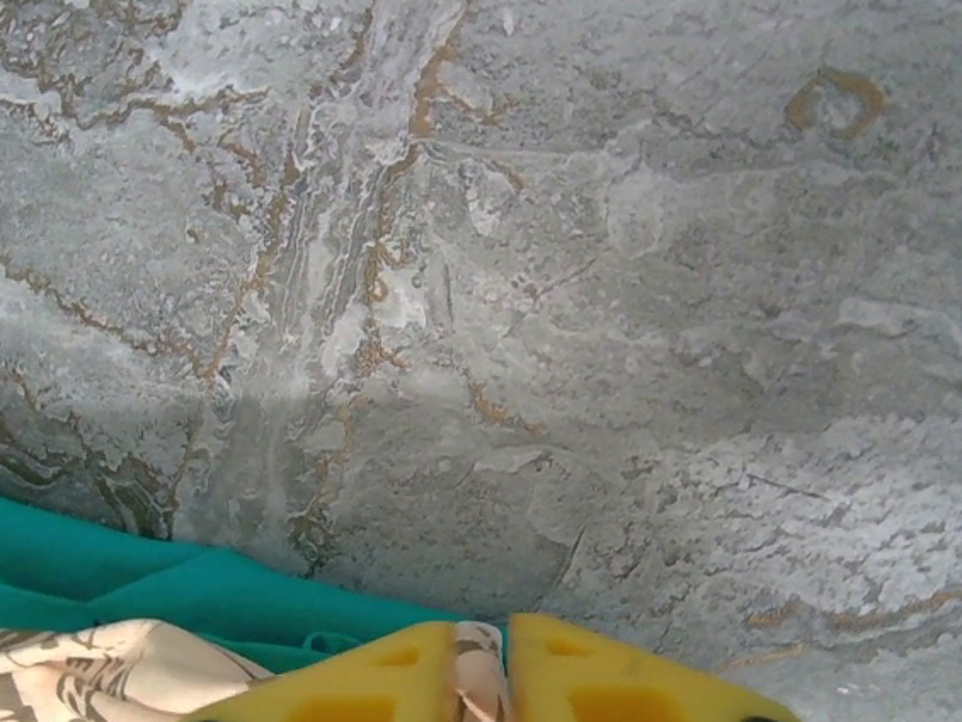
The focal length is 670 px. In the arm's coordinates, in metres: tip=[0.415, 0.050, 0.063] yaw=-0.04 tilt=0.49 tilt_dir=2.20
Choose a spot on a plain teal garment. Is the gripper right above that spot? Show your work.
Plain teal garment: at (103, 567)
Where the gripper would land: (553, 555)
Gap right in the image: about -0.107 m
Gap up in the image: about -0.007 m
Image right, in the arm's axes = (cos(yaw), sin(yaw)) = (cos(-0.04), sin(-0.04)) = (0.999, -0.040)
Image up, in the arm's axes = (-sin(yaw), cos(yaw)) = (0.040, 0.999)
Move = gap right * image right + gap up * image up = -0.107 * (0.999, -0.040) + (-0.007) * (0.040, 0.999) = (-0.107, -0.003) m
Target = tip + move = (0.415, 0.050) + (-0.107, -0.003) = (0.308, 0.047) m
Distance to move = sqrt((-0.107)^2 + (-0.003)^2) = 0.107 m
Lined up (within 0.02 m)? 0.107 >= 0.02, so no
